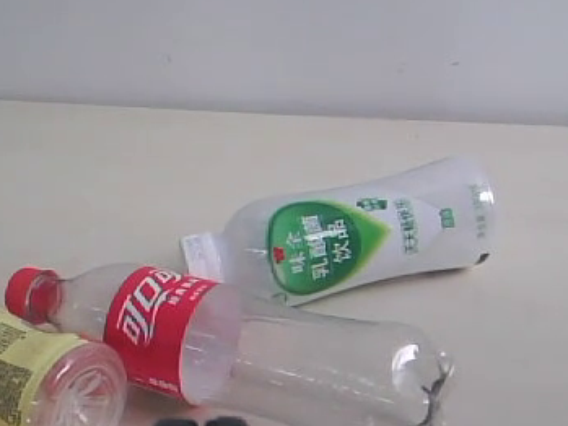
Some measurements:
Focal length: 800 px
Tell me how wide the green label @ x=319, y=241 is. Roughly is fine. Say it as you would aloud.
Six centimetres.

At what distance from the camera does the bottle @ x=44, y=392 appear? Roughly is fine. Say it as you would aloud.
Thirty-six centimetres.

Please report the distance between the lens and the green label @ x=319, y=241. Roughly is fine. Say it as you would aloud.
Forty-four centimetres.

